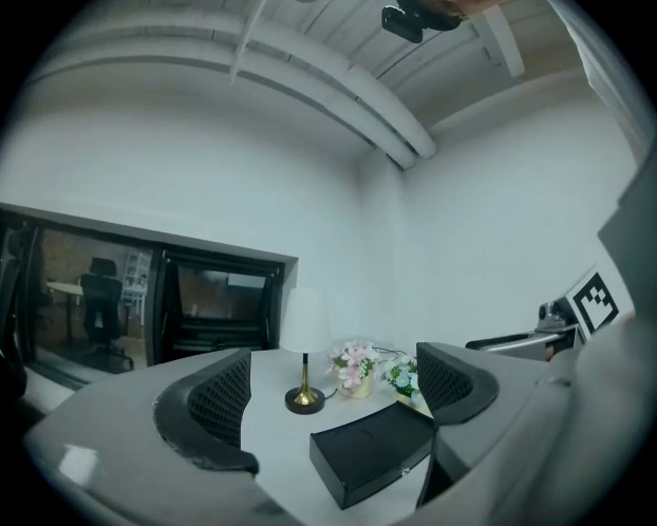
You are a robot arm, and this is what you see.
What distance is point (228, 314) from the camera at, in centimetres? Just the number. 133.7
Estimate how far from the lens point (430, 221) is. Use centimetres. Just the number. 110.8
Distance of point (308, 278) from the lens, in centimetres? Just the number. 107.9
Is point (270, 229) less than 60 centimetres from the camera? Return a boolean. false
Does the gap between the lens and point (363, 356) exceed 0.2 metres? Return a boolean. true
